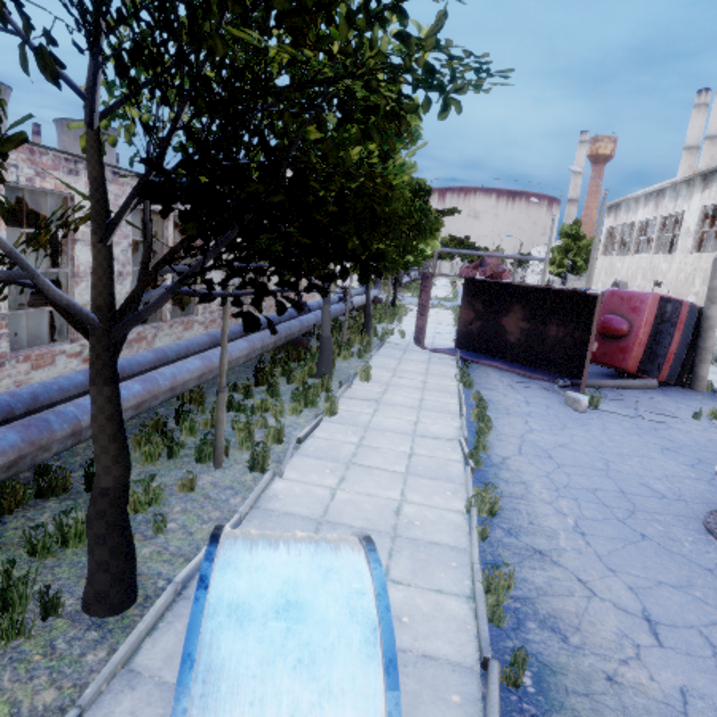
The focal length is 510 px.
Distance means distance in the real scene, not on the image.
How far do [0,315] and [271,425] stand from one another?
5351mm

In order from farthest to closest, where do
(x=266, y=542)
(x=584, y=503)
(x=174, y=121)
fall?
1. (x=584, y=503)
2. (x=174, y=121)
3. (x=266, y=542)

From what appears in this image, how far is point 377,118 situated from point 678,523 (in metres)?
7.81

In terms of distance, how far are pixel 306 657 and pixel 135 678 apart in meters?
2.89

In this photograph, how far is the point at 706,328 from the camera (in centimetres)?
1796

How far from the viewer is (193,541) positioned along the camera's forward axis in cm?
616

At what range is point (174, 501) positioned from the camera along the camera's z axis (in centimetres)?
701

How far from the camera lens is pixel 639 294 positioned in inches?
703

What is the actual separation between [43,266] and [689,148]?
92.2m

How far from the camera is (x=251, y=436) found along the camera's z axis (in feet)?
29.4

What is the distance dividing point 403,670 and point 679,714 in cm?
238

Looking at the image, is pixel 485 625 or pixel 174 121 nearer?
pixel 174 121

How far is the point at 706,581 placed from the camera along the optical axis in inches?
262

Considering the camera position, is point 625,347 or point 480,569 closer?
point 480,569

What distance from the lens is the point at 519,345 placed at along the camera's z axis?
19.3m

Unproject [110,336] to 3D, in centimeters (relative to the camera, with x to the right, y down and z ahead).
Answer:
(-224, -20, 447)

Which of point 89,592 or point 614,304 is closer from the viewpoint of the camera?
point 89,592

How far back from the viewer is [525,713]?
4370 millimetres

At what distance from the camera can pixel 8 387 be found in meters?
9.28

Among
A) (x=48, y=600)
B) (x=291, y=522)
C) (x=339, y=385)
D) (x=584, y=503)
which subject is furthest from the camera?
(x=339, y=385)

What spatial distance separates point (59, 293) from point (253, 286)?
5.17ft

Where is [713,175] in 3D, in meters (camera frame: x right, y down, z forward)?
(19.38, -10.06, 28.73)

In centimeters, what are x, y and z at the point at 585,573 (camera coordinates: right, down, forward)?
(281, 266, 651)
